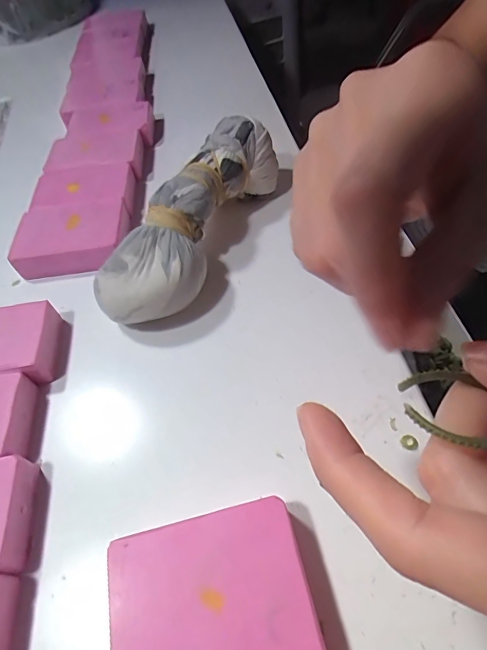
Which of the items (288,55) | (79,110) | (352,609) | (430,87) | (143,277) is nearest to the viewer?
(430,87)

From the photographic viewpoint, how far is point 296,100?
86.0 centimetres

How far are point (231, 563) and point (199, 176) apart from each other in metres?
0.198

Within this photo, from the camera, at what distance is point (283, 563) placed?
0.481 ft

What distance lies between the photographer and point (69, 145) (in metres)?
0.324

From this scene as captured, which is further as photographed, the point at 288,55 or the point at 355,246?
the point at 288,55

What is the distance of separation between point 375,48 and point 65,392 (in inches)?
93.76

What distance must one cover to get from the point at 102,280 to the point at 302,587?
0.167 metres

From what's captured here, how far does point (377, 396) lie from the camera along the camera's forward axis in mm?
197

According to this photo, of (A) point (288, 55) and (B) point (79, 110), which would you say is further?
(A) point (288, 55)

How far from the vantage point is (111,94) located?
373 mm

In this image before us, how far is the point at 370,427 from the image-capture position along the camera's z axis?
0.189 m

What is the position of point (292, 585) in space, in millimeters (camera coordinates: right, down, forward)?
(17, 91, 142)

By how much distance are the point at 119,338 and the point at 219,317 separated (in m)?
0.057

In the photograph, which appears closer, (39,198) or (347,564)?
(347,564)

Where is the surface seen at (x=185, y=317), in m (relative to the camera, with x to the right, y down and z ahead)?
(-0.033, -0.005, 0.234)

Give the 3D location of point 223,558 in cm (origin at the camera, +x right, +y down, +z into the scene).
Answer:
(-0.7, 8.4, 14.7)

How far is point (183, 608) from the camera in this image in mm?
139

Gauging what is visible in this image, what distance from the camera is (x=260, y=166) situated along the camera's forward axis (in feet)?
0.862

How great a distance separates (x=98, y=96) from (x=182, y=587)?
38.8cm

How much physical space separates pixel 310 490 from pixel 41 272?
8.24 inches

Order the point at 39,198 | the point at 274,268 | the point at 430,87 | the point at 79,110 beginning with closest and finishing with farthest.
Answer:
1. the point at 430,87
2. the point at 274,268
3. the point at 39,198
4. the point at 79,110

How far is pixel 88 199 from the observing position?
0.927ft
